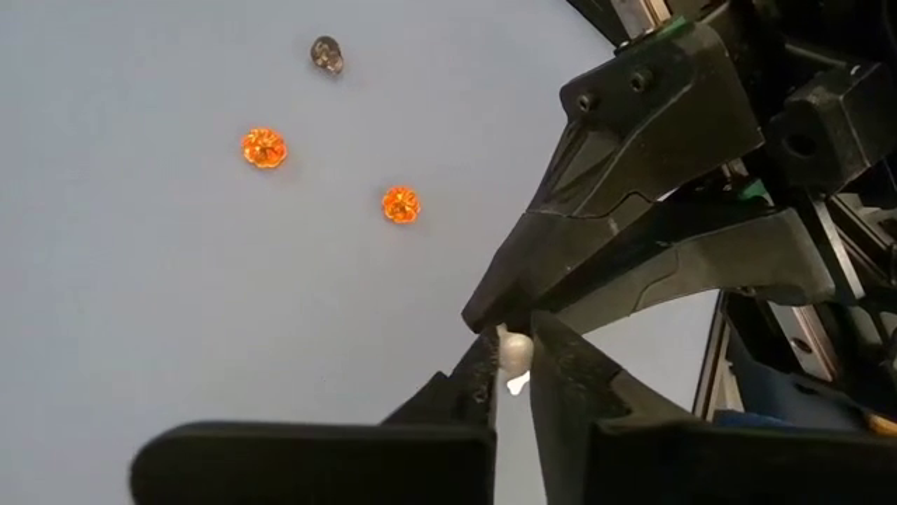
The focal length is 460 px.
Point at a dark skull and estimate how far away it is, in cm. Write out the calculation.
Position in the image: (327, 55)
Edges: (313, 46), (344, 64)
Span in pixels = √((344 - 313)² + (64 - 46)²) = 36 px
True span ≈ 2.2 cm
Depth = focal length · true span / span in pixels = 460 · 2.2 / 36 = 28.1 cm
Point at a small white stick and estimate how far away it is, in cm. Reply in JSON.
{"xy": [515, 349], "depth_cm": 9.8}
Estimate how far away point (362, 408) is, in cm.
24.5
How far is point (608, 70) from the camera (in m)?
0.118
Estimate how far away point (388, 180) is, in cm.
29.8
